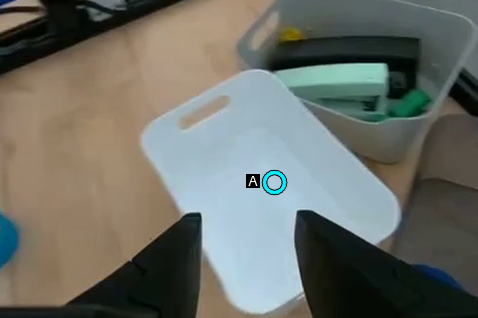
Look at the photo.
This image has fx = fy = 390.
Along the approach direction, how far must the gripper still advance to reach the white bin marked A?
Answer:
25.7 cm
